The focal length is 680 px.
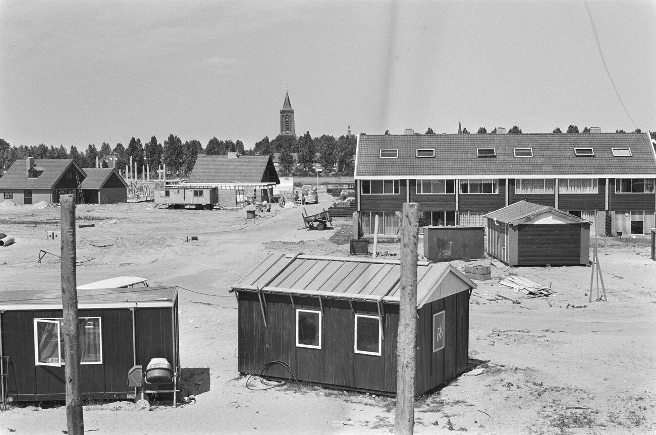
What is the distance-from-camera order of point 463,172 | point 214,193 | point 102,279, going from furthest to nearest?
1. point 214,193
2. point 463,172
3. point 102,279

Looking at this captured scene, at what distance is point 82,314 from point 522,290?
18.6 metres

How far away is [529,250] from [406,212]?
24822mm

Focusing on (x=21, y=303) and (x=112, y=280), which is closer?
(x=21, y=303)

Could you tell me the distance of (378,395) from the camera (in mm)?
16344

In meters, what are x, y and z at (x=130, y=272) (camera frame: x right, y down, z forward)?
(-9.68, 2.70, 33.44)

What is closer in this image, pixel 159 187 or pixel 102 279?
pixel 102 279

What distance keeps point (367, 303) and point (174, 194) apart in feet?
196

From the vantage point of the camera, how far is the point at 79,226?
171 feet

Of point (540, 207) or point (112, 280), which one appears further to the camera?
point (540, 207)

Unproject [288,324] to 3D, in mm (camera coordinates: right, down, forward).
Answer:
(-994, 2731, 17328)

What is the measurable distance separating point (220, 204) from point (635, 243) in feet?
151

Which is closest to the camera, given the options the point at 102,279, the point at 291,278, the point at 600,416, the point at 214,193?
the point at 600,416

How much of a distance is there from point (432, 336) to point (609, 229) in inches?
1326

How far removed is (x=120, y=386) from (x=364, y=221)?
31.1 meters

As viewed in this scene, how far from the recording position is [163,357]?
1616 cm

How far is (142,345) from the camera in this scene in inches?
637

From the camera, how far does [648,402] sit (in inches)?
600

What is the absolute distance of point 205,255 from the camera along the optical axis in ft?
126

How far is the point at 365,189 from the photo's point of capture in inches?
1822

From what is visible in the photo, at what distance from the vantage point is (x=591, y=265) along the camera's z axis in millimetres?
34500

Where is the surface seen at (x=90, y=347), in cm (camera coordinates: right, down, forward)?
(-561, 307, 1611)

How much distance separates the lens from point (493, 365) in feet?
60.7
